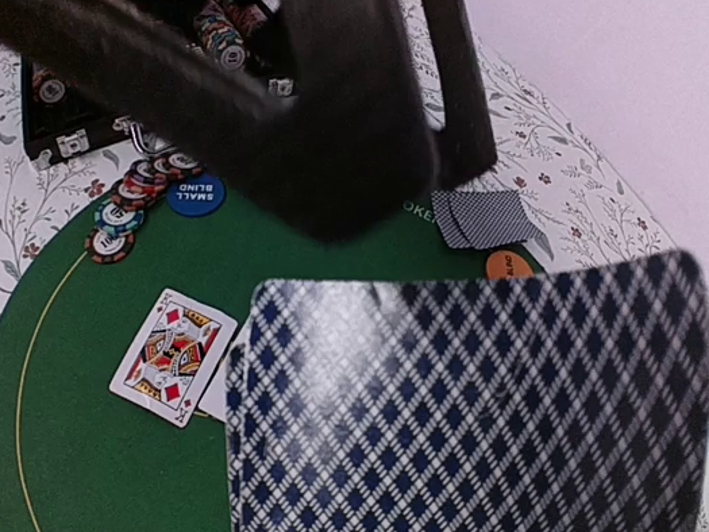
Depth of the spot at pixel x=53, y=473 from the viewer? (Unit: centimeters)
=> That's 23 centimetres.
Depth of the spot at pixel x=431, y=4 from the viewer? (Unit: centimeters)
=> That's 10 centimetres.
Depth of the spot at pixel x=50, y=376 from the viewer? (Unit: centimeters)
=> That's 26 centimetres.
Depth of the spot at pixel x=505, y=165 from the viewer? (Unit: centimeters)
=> That's 47 centimetres.
